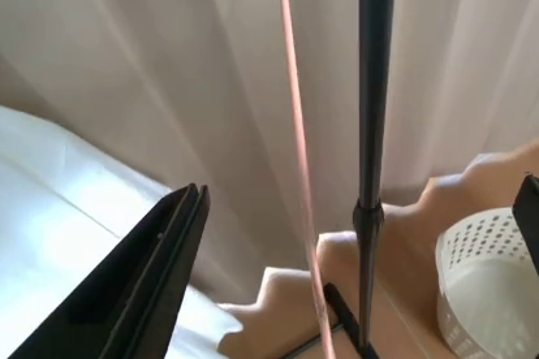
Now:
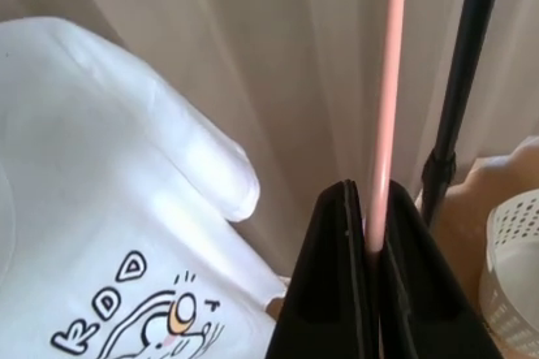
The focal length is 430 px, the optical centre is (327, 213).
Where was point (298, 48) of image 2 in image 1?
[231, 90]
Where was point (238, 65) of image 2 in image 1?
[170, 109]
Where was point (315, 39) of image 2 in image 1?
[248, 80]
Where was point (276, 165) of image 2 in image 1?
[222, 200]
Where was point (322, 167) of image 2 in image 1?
[270, 199]
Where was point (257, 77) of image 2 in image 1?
[191, 119]
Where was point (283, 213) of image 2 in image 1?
[234, 246]
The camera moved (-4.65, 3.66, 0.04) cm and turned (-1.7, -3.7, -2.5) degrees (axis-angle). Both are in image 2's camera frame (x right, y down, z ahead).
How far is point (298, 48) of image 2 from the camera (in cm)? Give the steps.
In image 1: (231, 90)
Lens distortion: small
With the camera's turn undone = (231, 90) rotated by (1.7, 3.7, 2.5) degrees = (265, 74)
Shift in x = 265 - 298 = -33 px
Pixels from centre = 265 - 327 = -62 px
Depth = (focal length · move right - pixels from centre · move ahead) / shift = (430 · (-4.65) - (-62) · 0.04) / (-33) = (-1999.5 - (-2.48)) / (-33) = -1997.02 / (-33) = 60.5 cm
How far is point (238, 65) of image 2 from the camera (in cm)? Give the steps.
In image 1: (170, 109)
Lens distortion: small
With the camera's turn undone = (170, 109) rotated by (1.7, 3.7, 2.5) degrees = (205, 92)
Shift in x = 205 - 238 = -33 px
Pixels from centre = 205 - 327 = -122 px
Depth = (focal length · move right - pixels from centre · move ahead) / shift = (430 · (-4.65) - (-122) · 0.04) / (-33) = (-1999.5 - (-4.88)) / (-33) = -1994.62 / (-33) = 60.4 cm
